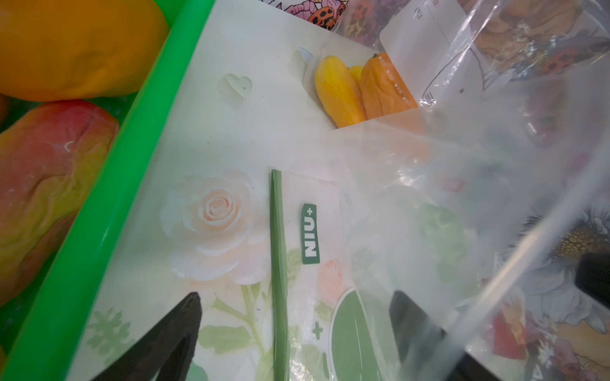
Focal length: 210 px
is the big mango at [56, 144] more right than the gripper fingers No.
is the wrinkled orange mango at [386, 96] more right than the gripper fingers Yes.
What forward distance along the gripper's pointing direction separates the fingertips from the wrinkled orange mango at [386, 96]? About 23.2 centimetres.
Approach-axis distance from fingertips to the big mango at [56, 144], please. About 6.1 centimetres.
